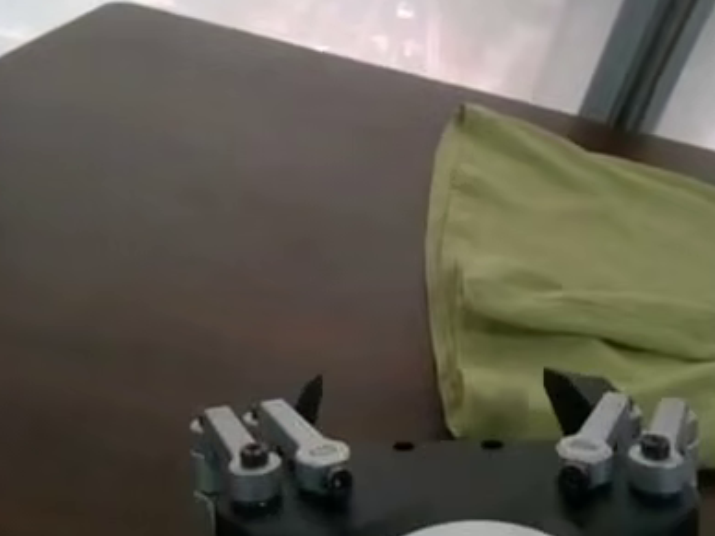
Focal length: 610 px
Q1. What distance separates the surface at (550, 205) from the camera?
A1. The depth is 383 mm.

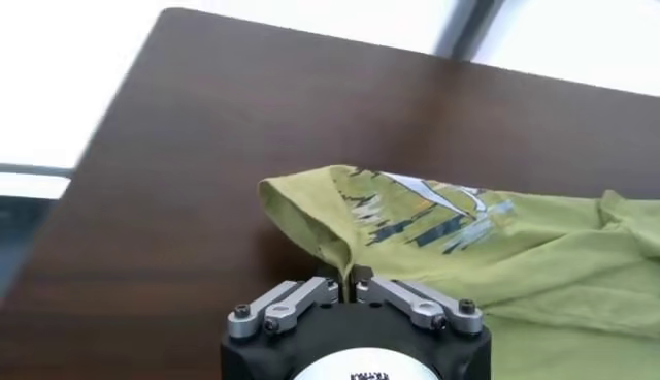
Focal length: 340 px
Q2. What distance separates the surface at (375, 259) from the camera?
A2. The depth is 273 mm.

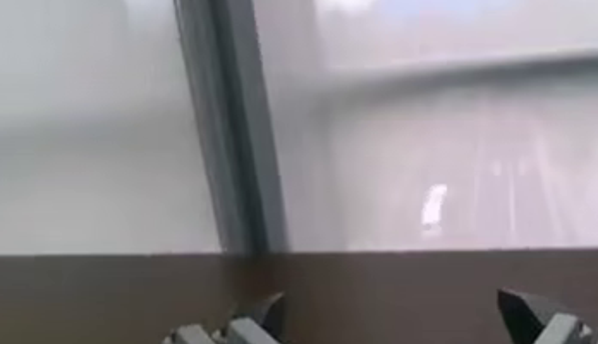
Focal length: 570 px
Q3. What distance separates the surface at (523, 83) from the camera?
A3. The depth is 655 mm.

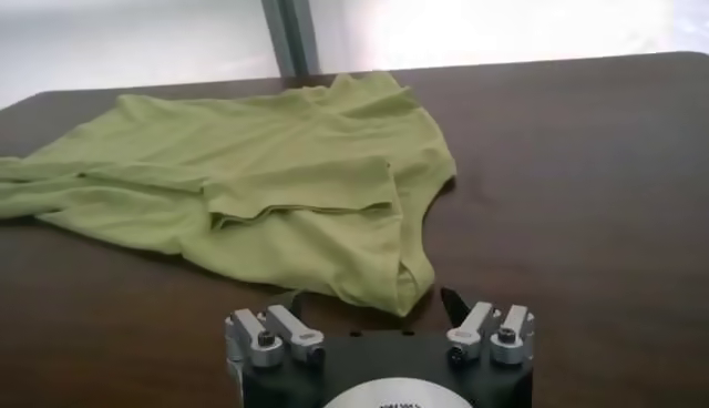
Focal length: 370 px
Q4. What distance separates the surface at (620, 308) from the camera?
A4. The depth is 217 mm.

